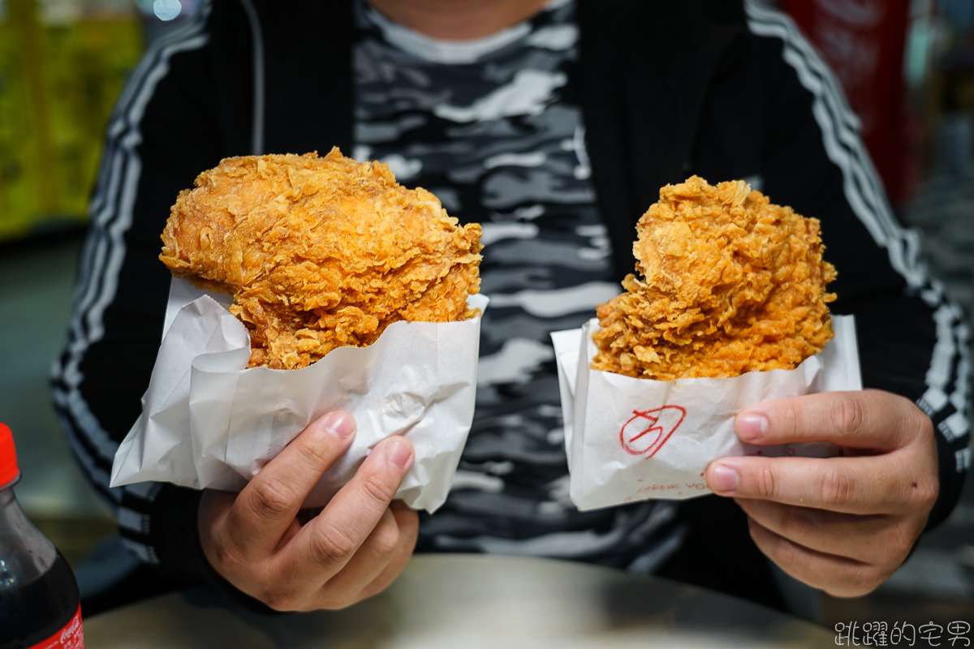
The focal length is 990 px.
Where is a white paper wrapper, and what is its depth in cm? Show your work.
Pixel: (277, 405)
Edge pixels: (143, 408), (473, 396)
Size in the image = sqrt((473 - 143)^2 + (408 - 396)^2) = 330 px
Actual size: about 13.5 cm
Distance from the camera = focal length * actual size / size in the image = 990 * 13.5 / 330 = 40.5 cm
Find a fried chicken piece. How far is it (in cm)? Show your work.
Pixel: (320, 253)
Edge pixels: (165, 229), (477, 273)
Size in the image = sqrt((477 - 165)^2 + (273 - 229)^2) = 315 px
Actual size: about 13.0 cm
Distance from the camera = focal length * actual size / size in the image = 990 * 13.0 / 315 = 40.9 cm
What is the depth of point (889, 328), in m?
0.567
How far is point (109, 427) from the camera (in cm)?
53.0
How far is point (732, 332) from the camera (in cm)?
42.4
